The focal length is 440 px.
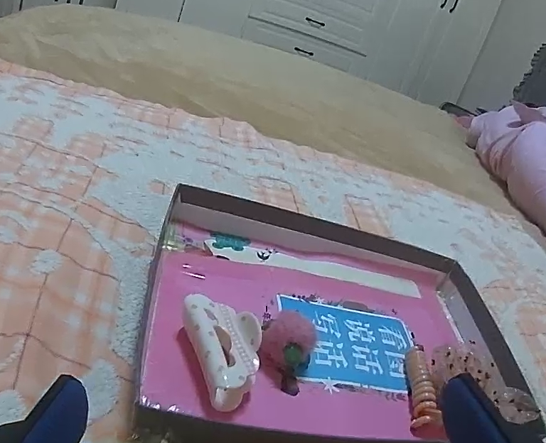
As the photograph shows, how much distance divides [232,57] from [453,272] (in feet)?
3.199

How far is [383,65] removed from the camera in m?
2.716

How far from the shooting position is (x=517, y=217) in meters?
0.889

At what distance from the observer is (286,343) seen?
10.79 inches

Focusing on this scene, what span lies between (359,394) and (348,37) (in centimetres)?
268.0

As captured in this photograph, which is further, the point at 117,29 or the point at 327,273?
the point at 117,29

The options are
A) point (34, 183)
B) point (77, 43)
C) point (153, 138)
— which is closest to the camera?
point (34, 183)

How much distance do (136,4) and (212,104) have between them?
6.719 feet

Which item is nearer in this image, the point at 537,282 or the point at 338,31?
the point at 537,282

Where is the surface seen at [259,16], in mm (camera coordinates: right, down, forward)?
(-73, -1252, 2464)

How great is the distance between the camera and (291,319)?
28.3cm

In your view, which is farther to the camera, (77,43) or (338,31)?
(338,31)

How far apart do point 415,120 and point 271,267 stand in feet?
3.902

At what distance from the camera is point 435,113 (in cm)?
174.0

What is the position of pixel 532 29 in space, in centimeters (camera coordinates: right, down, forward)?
(164.3, -126.2, 224.7)

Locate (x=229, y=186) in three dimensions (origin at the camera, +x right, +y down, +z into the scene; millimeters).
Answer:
(-48, -39, 485)

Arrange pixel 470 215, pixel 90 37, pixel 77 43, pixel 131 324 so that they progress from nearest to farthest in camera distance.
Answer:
1. pixel 131 324
2. pixel 470 215
3. pixel 77 43
4. pixel 90 37

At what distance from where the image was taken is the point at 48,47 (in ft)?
2.499

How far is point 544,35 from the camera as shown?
214.4 centimetres

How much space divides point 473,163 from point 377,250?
3.066 feet

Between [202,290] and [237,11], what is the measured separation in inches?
98.02

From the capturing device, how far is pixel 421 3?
250.6cm

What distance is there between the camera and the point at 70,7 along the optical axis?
1.282m
